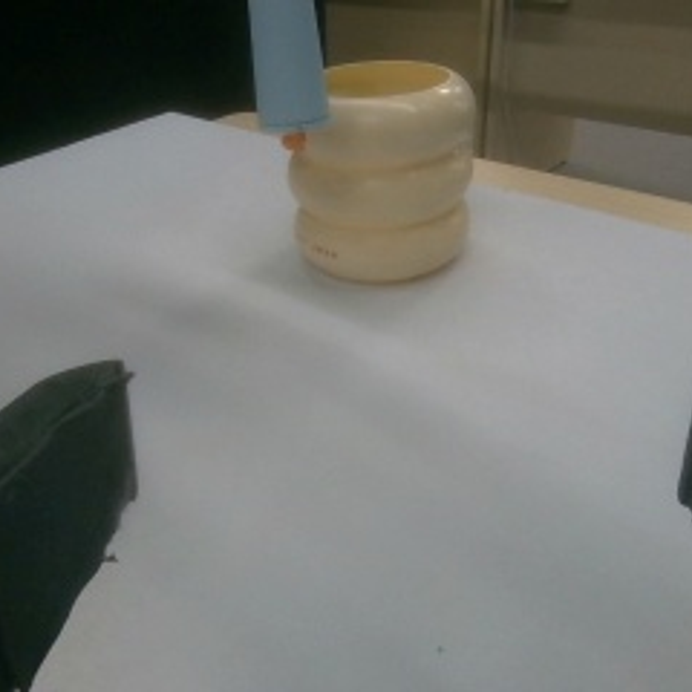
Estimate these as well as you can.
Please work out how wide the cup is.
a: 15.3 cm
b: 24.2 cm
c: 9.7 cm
c
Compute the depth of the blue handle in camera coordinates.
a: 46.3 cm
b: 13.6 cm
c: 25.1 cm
c
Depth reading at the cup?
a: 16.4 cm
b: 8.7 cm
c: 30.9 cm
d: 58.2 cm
c
